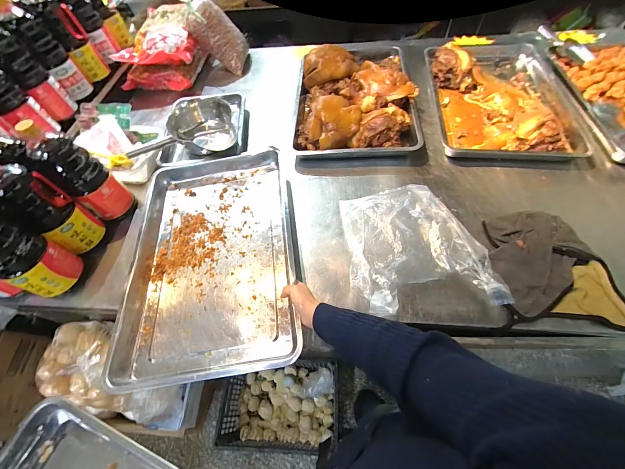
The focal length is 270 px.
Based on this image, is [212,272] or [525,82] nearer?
[212,272]

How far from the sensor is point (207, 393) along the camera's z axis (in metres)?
1.267

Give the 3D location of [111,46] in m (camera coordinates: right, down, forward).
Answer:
(-0.758, -0.709, 1.035)

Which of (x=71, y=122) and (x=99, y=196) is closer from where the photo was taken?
(x=99, y=196)

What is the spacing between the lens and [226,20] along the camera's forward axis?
3.521 ft

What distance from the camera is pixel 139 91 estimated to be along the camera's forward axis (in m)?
1.133

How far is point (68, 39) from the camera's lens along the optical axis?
90.0 centimetres

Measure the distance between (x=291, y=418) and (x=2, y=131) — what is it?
1.336 metres

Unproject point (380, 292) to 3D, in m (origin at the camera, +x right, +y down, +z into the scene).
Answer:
(0.154, 0.131, 0.621)

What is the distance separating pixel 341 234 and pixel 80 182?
65.4 centimetres

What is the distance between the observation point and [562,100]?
0.914 m

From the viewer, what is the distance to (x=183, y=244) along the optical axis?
2.385 ft

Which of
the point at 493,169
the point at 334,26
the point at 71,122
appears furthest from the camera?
the point at 334,26

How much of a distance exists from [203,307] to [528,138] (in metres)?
0.966

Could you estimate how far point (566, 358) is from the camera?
3.894ft

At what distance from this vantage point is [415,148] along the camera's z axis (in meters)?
0.770

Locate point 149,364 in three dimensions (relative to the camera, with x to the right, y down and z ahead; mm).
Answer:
(-343, 274, 577)

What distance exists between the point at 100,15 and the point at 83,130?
480 millimetres

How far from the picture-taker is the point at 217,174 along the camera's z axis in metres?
0.859

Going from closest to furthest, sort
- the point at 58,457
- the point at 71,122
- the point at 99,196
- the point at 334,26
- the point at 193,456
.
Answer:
the point at 58,457, the point at 99,196, the point at 71,122, the point at 193,456, the point at 334,26

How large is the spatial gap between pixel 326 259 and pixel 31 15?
1.153 metres

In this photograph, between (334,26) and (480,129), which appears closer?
(480,129)

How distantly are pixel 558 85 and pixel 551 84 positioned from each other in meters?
0.021
